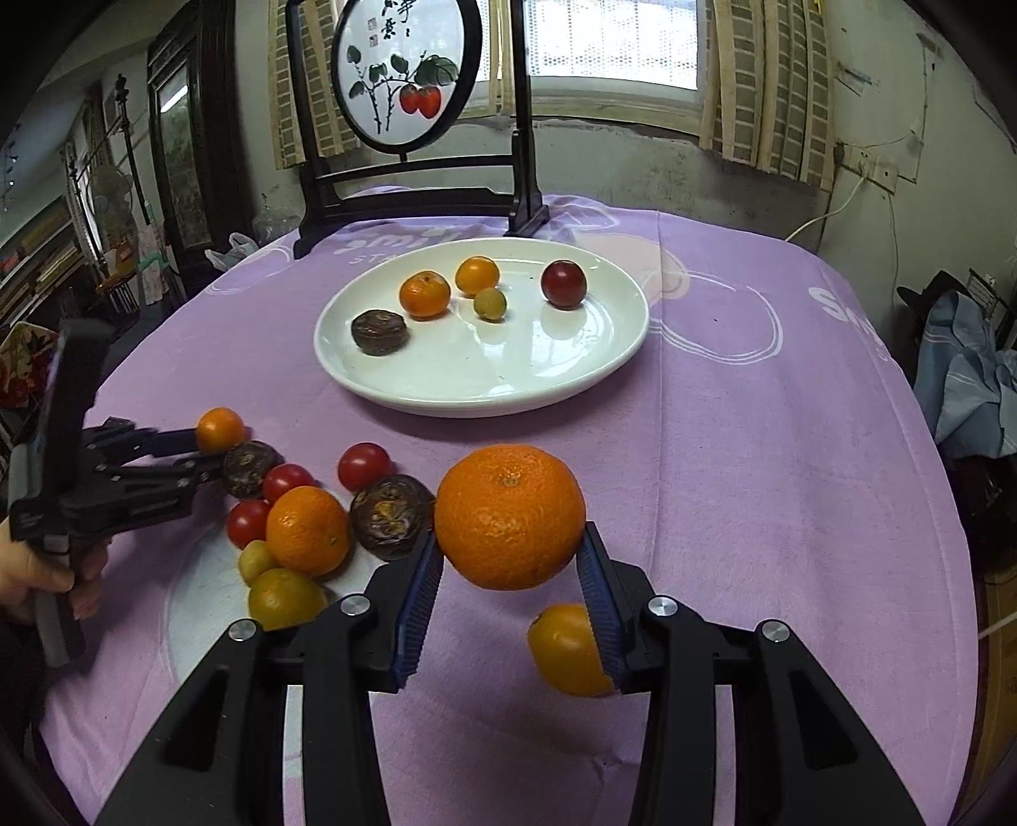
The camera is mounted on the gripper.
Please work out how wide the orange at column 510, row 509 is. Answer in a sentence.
In reality, the orange at column 510, row 509 is 4.3cm wide.
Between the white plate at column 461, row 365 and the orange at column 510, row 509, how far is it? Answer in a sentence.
A string stretched from the orange at column 510, row 509 to the white plate at column 461, row 365 would measure 18.5cm.
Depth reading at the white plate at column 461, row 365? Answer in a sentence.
Looking through the camera, the white plate at column 461, row 365 is about 27.0cm away.
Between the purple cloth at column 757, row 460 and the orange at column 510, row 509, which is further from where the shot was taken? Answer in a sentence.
Between the orange at column 510, row 509 and the purple cloth at column 757, row 460, the more distant from the lens is the purple cloth.
